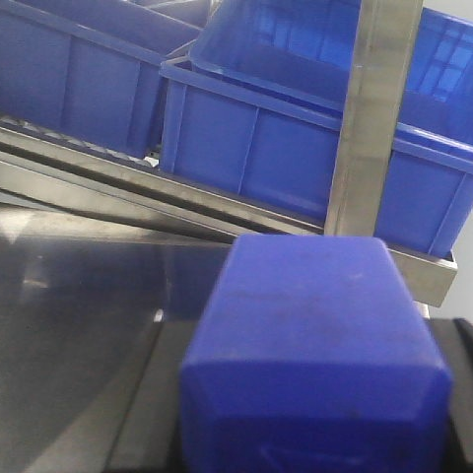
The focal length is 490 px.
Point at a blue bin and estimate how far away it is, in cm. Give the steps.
Pixel: (315, 371)
Opposite edges: (186, 354), (439, 354)
Size in pixels = 439 - 186 = 253 px
Actual size: about 3.9 cm
Distance from the camera = focal length * actual size / size in pixels = 490 * 3.9 / 253 = 7.6 cm
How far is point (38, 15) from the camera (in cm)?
68.5
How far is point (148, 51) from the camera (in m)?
0.70
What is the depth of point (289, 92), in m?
0.66
